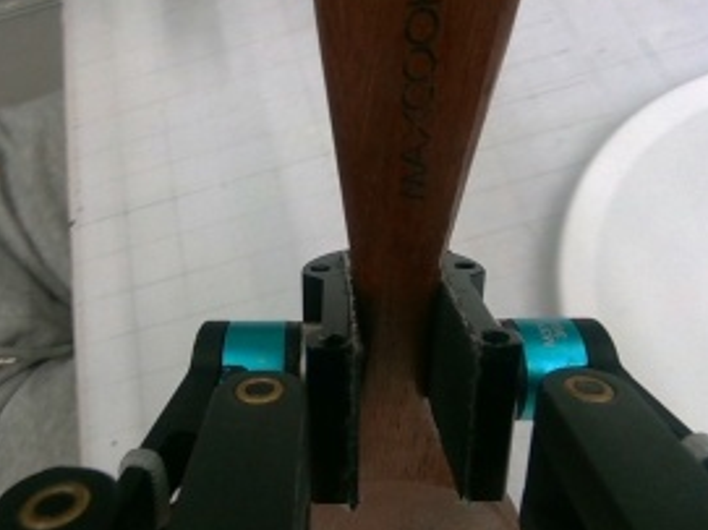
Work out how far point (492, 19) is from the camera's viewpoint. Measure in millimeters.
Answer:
Roughly 63 millimeters.
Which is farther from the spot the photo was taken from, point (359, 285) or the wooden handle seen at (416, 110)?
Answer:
That would be point (359, 285).
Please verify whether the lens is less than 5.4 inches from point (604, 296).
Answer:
no
